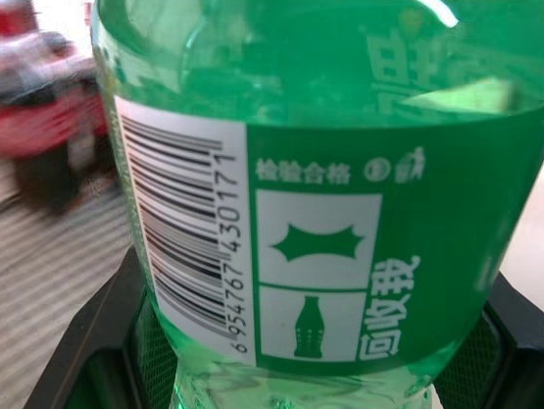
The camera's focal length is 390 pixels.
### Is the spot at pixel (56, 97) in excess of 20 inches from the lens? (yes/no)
No

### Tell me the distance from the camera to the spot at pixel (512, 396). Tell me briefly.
About 2.5 inches.

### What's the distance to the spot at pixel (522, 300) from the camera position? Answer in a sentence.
I'd say 2.7 inches.

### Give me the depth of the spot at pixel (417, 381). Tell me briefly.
2.5 inches.

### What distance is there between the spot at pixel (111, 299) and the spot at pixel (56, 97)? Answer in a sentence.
That's roughly 9.5 inches.

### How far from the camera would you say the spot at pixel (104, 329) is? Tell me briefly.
2.4 inches or so.

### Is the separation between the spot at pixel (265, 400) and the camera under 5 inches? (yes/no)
Yes

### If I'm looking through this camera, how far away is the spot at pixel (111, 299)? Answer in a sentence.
The camera is 2.6 inches from the spot at pixel (111, 299).

